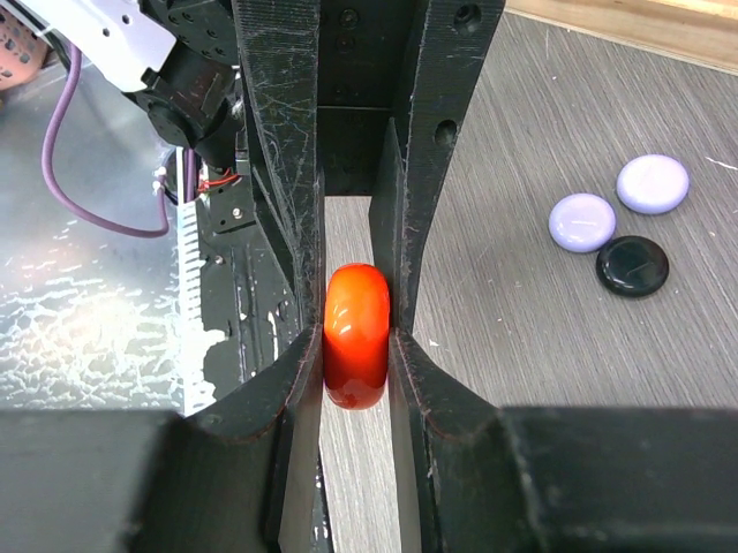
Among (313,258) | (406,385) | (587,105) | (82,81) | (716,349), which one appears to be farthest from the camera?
(82,81)

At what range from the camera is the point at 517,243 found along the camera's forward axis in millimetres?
386

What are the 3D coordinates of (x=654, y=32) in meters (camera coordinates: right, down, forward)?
(0.250, -0.214, 0.384)

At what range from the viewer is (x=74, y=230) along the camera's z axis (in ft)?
1.816

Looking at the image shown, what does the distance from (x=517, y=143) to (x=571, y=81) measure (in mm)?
79

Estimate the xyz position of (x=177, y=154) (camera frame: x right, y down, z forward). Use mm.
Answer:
(-224, -153, 543)

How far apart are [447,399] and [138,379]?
452 millimetres

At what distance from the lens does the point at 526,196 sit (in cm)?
39.6

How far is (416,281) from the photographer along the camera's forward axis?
155 millimetres

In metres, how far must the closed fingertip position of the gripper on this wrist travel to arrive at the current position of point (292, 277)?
0.040

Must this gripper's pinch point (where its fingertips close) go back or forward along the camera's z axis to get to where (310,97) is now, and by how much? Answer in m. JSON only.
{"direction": "back", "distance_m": 0.020}

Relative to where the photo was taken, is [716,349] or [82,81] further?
[82,81]

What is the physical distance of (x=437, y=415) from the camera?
0.076m

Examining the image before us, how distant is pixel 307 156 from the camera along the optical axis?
0.137 m

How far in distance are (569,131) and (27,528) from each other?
452 millimetres

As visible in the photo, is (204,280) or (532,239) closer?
(532,239)

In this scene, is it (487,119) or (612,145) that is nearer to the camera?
(612,145)

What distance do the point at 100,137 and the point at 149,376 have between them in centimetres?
34.8

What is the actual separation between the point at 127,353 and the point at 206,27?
35.1 centimetres

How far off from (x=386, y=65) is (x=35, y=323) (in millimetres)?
558

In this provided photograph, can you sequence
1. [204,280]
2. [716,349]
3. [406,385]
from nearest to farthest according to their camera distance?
[406,385], [716,349], [204,280]

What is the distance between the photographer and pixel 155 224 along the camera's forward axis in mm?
518

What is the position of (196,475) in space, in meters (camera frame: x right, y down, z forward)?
(-0.016, 0.019, 0.045)

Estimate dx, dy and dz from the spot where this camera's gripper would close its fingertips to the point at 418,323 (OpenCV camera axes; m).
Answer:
(0.050, 0.018, 0.242)

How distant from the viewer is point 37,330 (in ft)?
1.705

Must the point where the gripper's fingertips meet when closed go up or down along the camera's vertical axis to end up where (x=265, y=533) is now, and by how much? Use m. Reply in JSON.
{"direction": "down", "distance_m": 0.021}

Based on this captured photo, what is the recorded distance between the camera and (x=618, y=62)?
408 millimetres
